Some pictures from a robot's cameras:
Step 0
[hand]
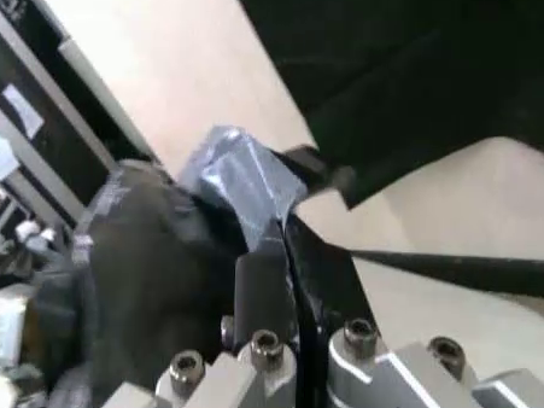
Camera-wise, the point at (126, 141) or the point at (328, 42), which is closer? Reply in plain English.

The point at (328, 42) is closer to the camera.

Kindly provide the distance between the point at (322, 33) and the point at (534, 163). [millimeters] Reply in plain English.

That's roughly 245 mm.

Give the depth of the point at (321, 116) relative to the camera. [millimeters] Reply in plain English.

Looks like 442 mm.

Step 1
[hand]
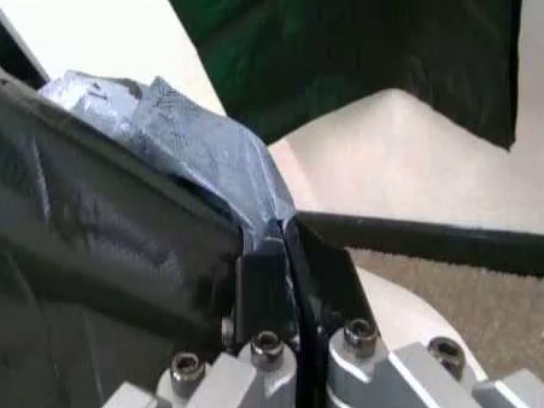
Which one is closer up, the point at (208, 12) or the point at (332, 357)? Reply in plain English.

Pretty sure it's the point at (332, 357).

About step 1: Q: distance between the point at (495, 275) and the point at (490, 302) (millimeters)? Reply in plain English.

Somewhere around 26 mm.

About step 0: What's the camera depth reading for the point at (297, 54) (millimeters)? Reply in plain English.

I'd say 404 mm.

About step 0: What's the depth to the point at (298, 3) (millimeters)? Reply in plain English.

It's about 376 mm away.

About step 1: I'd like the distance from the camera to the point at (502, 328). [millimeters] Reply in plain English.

Roughly 461 mm from the viewpoint.

